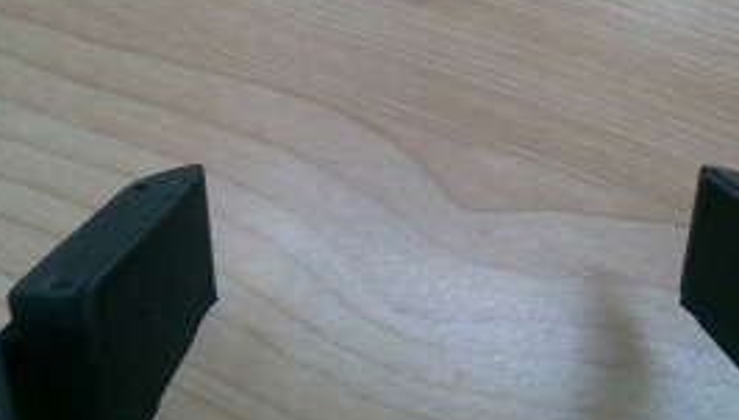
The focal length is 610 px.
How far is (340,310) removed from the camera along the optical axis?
0.397ft

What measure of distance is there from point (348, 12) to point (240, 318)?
79 mm

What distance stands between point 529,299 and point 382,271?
0.030 metres

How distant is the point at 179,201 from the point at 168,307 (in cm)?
1.4

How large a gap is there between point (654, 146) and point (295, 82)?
8.3 centimetres

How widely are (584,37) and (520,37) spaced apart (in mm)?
16

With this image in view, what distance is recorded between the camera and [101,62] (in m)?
0.147

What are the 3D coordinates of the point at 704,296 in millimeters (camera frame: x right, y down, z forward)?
(50, 13, 90)

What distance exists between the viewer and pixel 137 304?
73 millimetres

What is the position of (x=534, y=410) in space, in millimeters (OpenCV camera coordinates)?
(30, 36, 112)

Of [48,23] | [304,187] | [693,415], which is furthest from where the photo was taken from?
[48,23]

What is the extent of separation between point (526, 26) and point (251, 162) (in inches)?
2.93

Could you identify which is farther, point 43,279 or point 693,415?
point 693,415

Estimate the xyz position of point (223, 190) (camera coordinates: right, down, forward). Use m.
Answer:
(-0.032, -0.004, 0.133)

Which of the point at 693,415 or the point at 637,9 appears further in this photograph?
the point at 637,9

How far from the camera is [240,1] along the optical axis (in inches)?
6.00

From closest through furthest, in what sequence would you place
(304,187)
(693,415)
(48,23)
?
(693,415), (304,187), (48,23)

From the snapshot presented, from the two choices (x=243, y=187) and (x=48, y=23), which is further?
(x=48, y=23)

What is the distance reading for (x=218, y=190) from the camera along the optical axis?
133 millimetres

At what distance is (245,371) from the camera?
11.8 centimetres

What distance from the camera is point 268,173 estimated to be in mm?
133

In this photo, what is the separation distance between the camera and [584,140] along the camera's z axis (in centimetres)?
13.2

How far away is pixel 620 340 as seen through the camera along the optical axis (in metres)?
0.116
